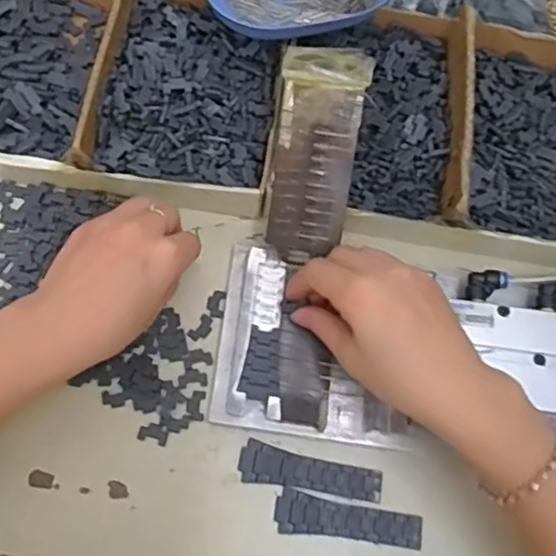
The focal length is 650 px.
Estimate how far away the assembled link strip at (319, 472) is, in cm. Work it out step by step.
Opposite edges: (239, 459), (382, 482)
Actual size ~ 8.8 cm
Size in the image = sqrt((382 - 239)**2 + (482 - 459)**2) = 145 px
Depth = focal length * actual size / size in the image = 650 * 8.8 / 145 = 39.4 cm
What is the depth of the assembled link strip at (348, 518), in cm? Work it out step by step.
Opposite edges: (274, 509), (421, 531)
Actual size ~ 8.8 cm
Size in the image = sqrt((421 - 274)**2 + (531 - 509)**2) = 149 px
Depth = focal length * actual size / size in the image = 650 * 8.8 / 149 = 38.4 cm
